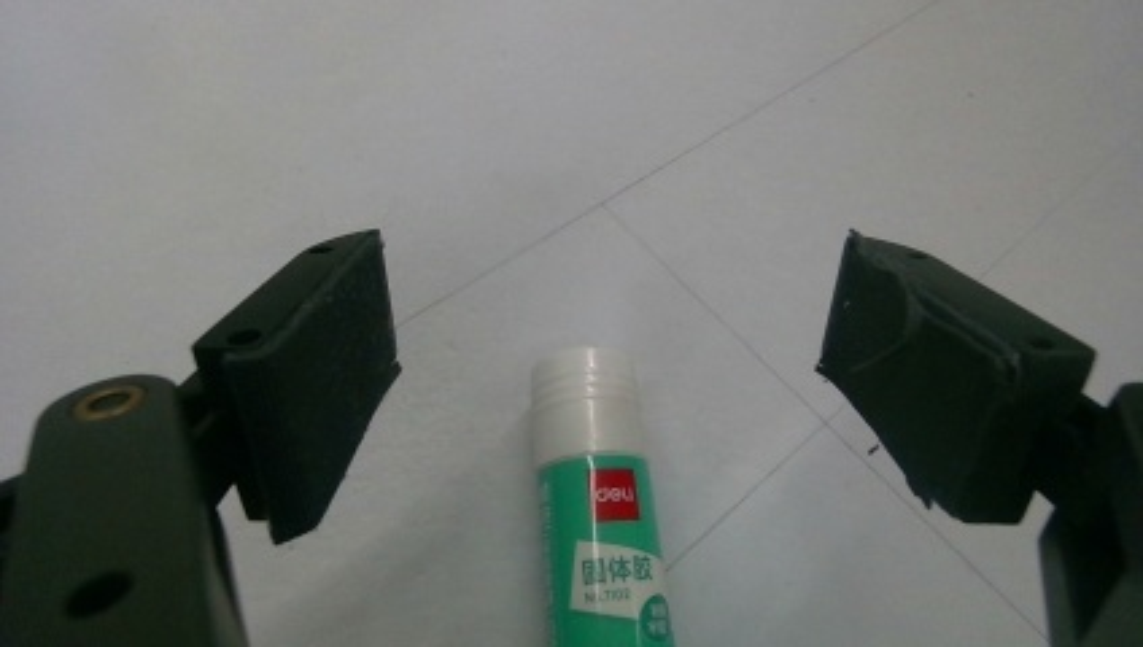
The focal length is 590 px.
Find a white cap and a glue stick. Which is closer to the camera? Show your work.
White cap: at (586, 397), depth ≈ 12.7 cm
Glue stick: at (607, 610), depth ≈ 10.6 cm
Comparison: 10.6 < 12.7
Closer: glue stick
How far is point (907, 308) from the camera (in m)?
0.081
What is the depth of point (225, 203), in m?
0.179
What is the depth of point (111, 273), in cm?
16.5
